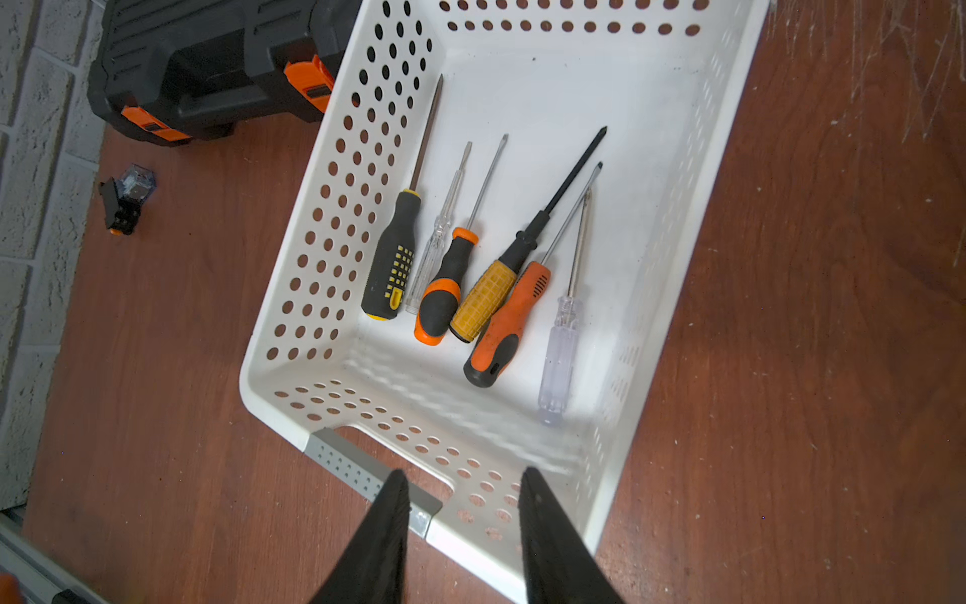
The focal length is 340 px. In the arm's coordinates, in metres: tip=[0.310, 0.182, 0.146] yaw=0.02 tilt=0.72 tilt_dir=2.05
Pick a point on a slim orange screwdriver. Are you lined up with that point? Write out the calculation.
Slim orange screwdriver: pixel (498, 345)
Going straight down, the gripper lands at: (538, 411)
Error right in the picture: about -0.020 m
Error up in the picture: about 0.039 m
Picture right, in the arm's axes = (cos(yaw), sin(yaw)) = (cos(0.02), sin(0.02)) = (1.000, 0.020)
Picture up, in the arm's axes = (-sin(yaw), cos(yaw)) = (-0.020, 1.000)
Move = error right * picture right + error up * picture up = -0.020 * (1.000, 0.020) + 0.039 * (-0.020, 1.000) = (-0.021, 0.039) m
Goal = tip + move = (0.310, 0.182) + (-0.021, 0.039) = (0.289, 0.221) m
Distance to move = sqrt((-0.021)^2 + 0.039^2) = 0.044 m
Lined up (within 0.02 m)? 0.044 >= 0.02, so no
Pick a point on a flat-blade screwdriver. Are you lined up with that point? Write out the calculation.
Flat-blade screwdriver: pixel (384, 292)
Going straight down, the gripper lands at: (538, 411)
Error right in the picture: about -0.102 m
Error up in the picture: about 0.075 m
Picture right, in the arm's axes = (cos(yaw), sin(yaw)) = (cos(0.02), sin(0.02)) = (1.000, 0.020)
Picture up, in the arm's axes = (-sin(yaw), cos(yaw)) = (-0.020, 1.000)
Move = error right * picture right + error up * picture up = -0.102 * (1.000, 0.020) + 0.075 * (-0.020, 1.000) = (-0.103, 0.073) m
Goal = tip + move = (0.310, 0.182) + (-0.103, 0.073) = (0.207, 0.255) m
Distance to move = sqrt((-0.103)^2 + 0.073^2) = 0.126 m
Lined up (within 0.02 m)? 0.126 >= 0.02, so no
